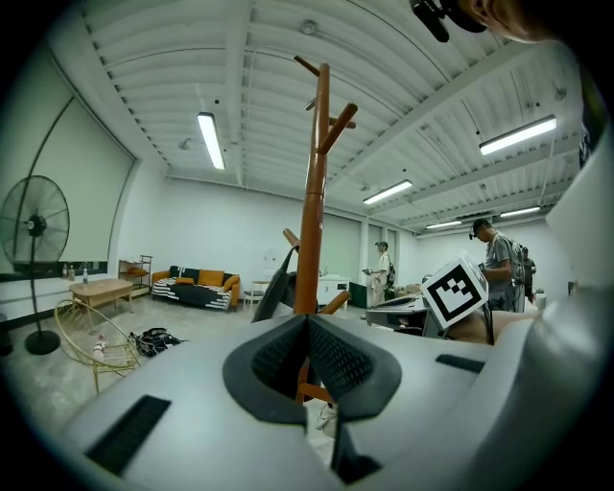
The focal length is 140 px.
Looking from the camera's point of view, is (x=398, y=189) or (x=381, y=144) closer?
(x=381, y=144)

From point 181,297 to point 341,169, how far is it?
191.64 inches

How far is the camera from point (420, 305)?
0.186 metres

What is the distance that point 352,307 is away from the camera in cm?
465.9

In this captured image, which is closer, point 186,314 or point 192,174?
point 186,314

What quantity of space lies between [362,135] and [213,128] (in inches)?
96.46

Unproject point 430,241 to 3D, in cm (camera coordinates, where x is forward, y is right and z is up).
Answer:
(609.2, 609.9, 21.8)

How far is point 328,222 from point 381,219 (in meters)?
2.520

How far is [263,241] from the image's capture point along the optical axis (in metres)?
4.170

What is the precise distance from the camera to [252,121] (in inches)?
76.94

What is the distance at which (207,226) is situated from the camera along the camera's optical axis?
3656 mm

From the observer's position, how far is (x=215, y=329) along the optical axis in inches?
82.30

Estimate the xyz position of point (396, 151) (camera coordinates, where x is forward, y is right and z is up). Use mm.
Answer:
(2353, 1746, 1882)

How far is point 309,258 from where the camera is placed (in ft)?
0.894

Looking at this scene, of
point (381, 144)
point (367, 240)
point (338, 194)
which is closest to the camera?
point (381, 144)

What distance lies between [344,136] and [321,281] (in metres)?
3.722

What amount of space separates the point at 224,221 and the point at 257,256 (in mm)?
1445

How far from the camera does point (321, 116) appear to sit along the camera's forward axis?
0.327m

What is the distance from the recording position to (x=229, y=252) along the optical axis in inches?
150.23

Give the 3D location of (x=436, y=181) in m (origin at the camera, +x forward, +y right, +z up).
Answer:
(2.924, 3.340, 1.691)

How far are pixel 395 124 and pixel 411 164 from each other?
1246 millimetres

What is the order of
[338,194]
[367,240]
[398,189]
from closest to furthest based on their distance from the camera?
[398,189]
[338,194]
[367,240]
